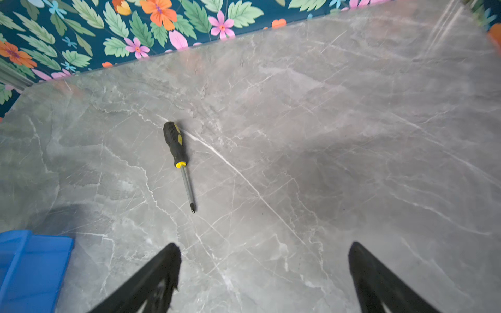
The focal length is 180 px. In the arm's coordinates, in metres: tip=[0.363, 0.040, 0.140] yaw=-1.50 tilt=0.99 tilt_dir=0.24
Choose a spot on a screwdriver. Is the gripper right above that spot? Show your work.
Screwdriver: at (171, 129)
Going straight down, the gripper lands at: (288, 252)
Gap right in the picture ≈ -0.177 m
Gap up in the picture ≈ 0.170 m
Picture right, in the arm's axes = (cos(yaw), sin(yaw)) = (cos(-1.50), sin(-1.50)) = (0.071, -0.997)
Picture up, in the arm's axes = (-sin(yaw), cos(yaw)) = (0.997, 0.071)
Move = gap right × picture right + gap up × picture up = -0.177 × (0.071, -0.997) + 0.170 × (0.997, 0.071) = (0.157, 0.189) m
Target = tip + move = (0.363, 0.040) + (0.157, 0.189) = (0.520, 0.229) m
Length of the move = √(0.157² + 0.189²) = 0.246 m
Lined up (within 0.02 m)? 0.246 ≥ 0.02, so no
